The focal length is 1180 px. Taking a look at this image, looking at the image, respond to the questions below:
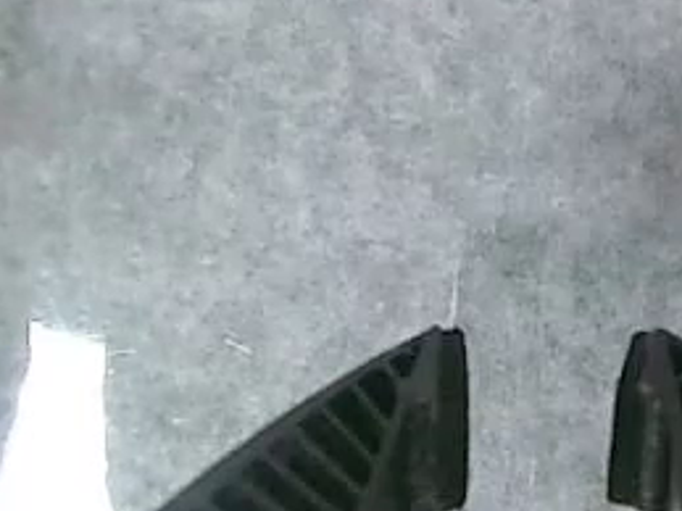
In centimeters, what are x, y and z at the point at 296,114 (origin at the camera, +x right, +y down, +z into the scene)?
(-0.6, -2.0, 17.0)

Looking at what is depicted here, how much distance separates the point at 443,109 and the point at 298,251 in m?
0.029

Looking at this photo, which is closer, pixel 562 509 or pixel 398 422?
pixel 398 422

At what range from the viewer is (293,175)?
0.171m

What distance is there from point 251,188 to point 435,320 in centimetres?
3.2

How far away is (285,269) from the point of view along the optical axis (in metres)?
0.174

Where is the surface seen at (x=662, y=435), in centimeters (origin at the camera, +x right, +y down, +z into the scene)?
(3.1, 1.8, 11.5)

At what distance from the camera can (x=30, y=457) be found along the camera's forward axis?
0.186 meters

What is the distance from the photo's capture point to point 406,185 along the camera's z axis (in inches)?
6.61

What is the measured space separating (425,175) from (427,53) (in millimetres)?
17

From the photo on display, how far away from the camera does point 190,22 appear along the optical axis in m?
0.171

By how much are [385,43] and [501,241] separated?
3.2cm

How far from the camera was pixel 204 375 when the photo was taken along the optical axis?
17.9 centimetres

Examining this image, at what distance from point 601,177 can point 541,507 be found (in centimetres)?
4.9

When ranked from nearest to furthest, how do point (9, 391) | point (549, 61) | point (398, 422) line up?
point (398, 422) → point (549, 61) → point (9, 391)

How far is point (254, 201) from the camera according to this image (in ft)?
0.568

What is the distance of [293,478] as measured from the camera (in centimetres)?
10.9

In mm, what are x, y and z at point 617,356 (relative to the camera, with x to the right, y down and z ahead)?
(39, 15, 166)

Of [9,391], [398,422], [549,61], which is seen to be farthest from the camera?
[9,391]

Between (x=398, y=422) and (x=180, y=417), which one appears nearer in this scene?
(x=398, y=422)

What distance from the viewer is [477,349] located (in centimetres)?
17.0
